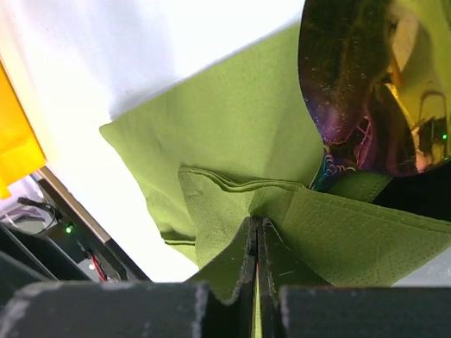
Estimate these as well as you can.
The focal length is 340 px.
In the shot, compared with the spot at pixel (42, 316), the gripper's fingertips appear higher.
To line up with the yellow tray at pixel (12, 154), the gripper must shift left.
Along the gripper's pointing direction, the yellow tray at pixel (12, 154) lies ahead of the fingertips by 184 millimetres.
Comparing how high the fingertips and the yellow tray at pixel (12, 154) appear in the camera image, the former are lower.
